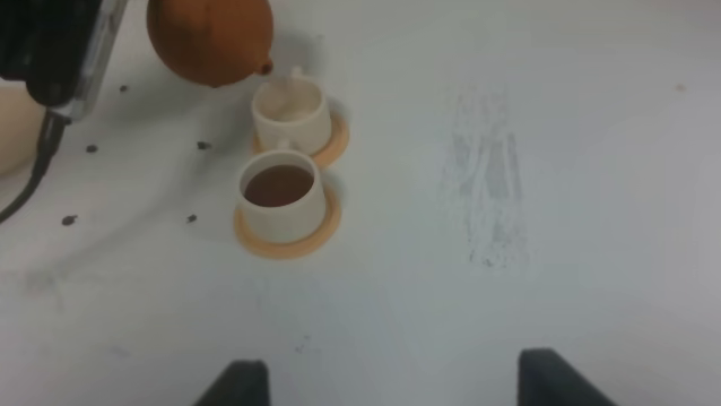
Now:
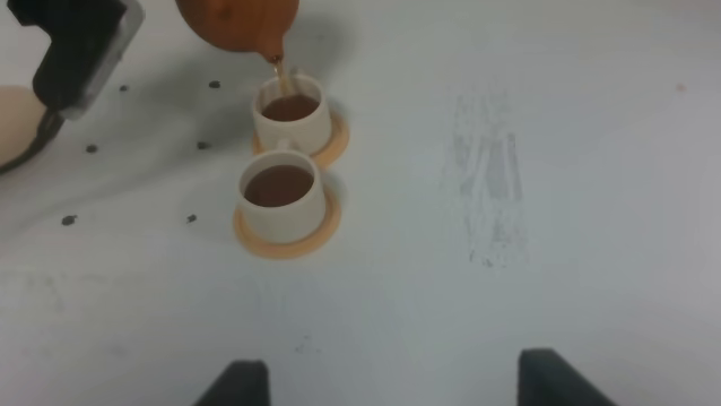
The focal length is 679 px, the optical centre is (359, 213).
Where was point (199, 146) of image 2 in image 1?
[199, 146]
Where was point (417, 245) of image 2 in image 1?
[417, 246]
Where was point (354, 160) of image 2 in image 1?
[354, 160]
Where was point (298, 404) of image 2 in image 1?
[298, 404]
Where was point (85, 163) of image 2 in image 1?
[85, 164]
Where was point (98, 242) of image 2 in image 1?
[98, 242]
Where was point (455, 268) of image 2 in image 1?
[455, 268]
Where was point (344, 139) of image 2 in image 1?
[343, 139]
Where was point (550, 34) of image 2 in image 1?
[550, 34]
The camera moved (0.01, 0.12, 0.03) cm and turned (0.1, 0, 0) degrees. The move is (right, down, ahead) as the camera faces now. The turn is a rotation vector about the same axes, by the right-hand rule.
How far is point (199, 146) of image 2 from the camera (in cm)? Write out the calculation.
Same point in image 1: (199, 146)
Lens distortion: small
Without the rotation = (199, 146) rotated by (-0.1, 0, 0) degrees = (199, 147)
Disparity in y = 147 − 146 = 1 px, too small to triangulate
Depth ≈ 52.7 cm
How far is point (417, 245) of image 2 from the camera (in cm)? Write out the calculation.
Same point in image 1: (417, 246)
Lens distortion: small
Without the rotation = (417, 246) rotated by (-0.1, 0, 0) degrees = (417, 247)
Disparity in y = 247 − 245 = 2 px, too small to triangulate
Depth ≈ 44.5 cm
